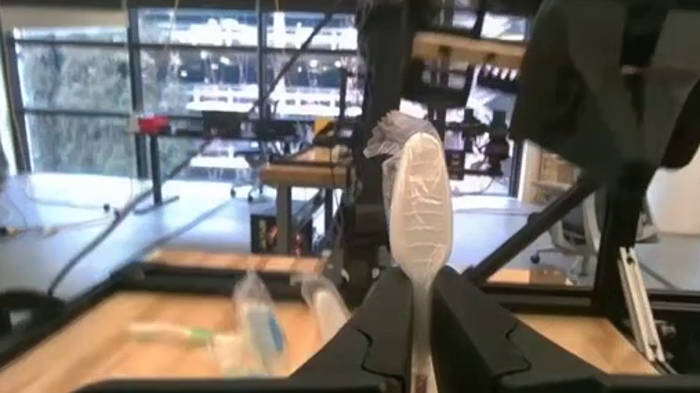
Query: How far is the spot at pixel (200,190) from me, looking through this camera?
A) 1.54 m
B) 8.08 m
C) 4.65 m
D) 2.68 m
Result: C)
Query: Distance of the wrapped toothbrush @ (417,224) from the lens?
A) 0.10 m
B) 0.06 m
C) 0.03 m
D) 0.04 m
Result: A)
Query: Checking: how far is the spot at pixel (568,44) from the wrapped toothbrush @ (417,224)?
A) 0.04 m
B) 0.07 m
C) 0.10 m
D) 0.16 m
Result: C)
Query: When you look at this photo, can you tell me which of the two, the spot at pixel (293,6) or the spot at pixel (568,44), is positioned farther away from the camera that took it?
A) the spot at pixel (568,44)
B) the spot at pixel (293,6)
Result: B)
Query: What's the length of the vector from the spot at pixel (31,305) to the spot at pixel (200,190)?
A) 4.23 m
B) 2.99 m
C) 1.50 m
D) 2.12 m
Result: A)
Query: which one is more distant the spot at pixel (31,305) or the spot at pixel (261,42)
A) the spot at pixel (261,42)
B) the spot at pixel (31,305)
Result: A)
